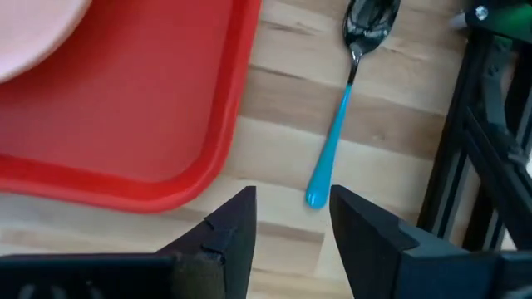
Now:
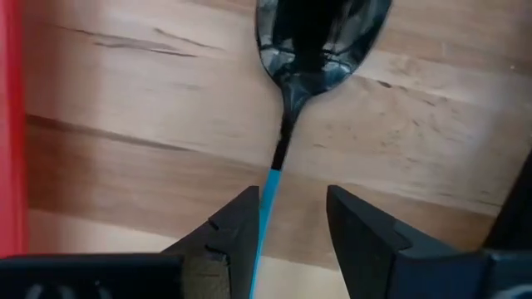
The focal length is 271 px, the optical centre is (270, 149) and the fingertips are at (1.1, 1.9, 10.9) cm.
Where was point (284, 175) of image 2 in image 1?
[352, 93]
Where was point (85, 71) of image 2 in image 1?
[262, 40]
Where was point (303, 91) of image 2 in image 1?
[360, 51]
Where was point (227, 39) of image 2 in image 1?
[326, 28]
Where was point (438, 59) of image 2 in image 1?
[415, 41]
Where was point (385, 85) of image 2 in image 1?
[394, 51]
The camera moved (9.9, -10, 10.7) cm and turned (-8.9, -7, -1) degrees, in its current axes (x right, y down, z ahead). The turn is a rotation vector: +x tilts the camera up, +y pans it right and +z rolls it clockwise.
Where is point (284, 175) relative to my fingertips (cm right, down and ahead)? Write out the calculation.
Same point in image 1: (352, 93)
Lens distortion: small
Without the rotation = (352, 93) rotated by (8.9, 7, 1) degrees = (396, 45)
Parallax in y = 45 - 175 = -130 px
Pixels from centre = 45 - 149 = -104 px
Depth = (focal length * move down - pixels from centre * move ahead) / parallax = (271 * (-10) - (-104) * 10.7) / (-130) = (-2710 - (-1112.8)) / (-130) = -1597.2 / (-130) = 12.3 cm
Right of the camera = (x - centre x) * depth / focal length = (284 - 270) * 12.3 / 271 = 0.6 cm
Down from the camera = (y - centre y) * depth / focal length = (175 - 149) * 12.3 / 271 = 1.2 cm
From the fingertips = (right, down, depth) - fingertips = (0.6, 1.2, 12.3) - (1.1, 1.9, 10.9) = (-0.5, -0.7, 1.4) cm
Would closing now pinch that exact spot? no
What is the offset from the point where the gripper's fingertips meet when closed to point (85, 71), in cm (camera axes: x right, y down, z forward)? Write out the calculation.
Same point in image 1: (262, 40)
Lens distortion: small
Without the rotation = (262, 40) rotated by (8.9, 7, 1) degrees = (298, -13)
Parallax in x = 298 - 85 = 213 px
Pixels from centre = 298 - 270 = 28 px
Depth = (focal length * move right - pixels from centre * move ahead) / parallax = (271 * 9.9 - 28 * 10.7) / 213 = (2682.9 - 299.6) / 213 = 2383.3 / 213 = 11.2 cm
Right of the camera ≈ -7.8 cm
Down from the camera ≈ -3.2 cm
From the fingertips = (right, down, depth) - fingertips = (-7.8, -3.2, 11.2) - (1.1, 1.9, 10.9) = (-8.9, -5.1, 0.3) cm
Would closing now pinch that exact spot? no
